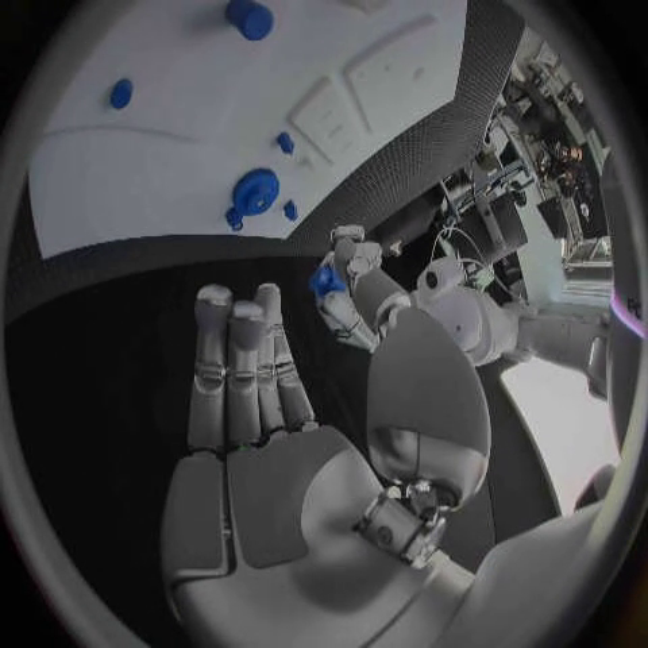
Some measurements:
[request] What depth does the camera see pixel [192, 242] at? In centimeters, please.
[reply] About 21 centimetres.
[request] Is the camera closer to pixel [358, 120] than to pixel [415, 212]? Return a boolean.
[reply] True
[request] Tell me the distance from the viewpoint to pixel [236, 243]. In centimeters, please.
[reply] About 29 centimetres.
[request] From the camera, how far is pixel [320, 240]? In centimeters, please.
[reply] About 51 centimetres.
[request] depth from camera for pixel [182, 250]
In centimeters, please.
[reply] About 21 centimetres.
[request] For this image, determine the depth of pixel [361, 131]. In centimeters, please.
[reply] About 18 centimetres.
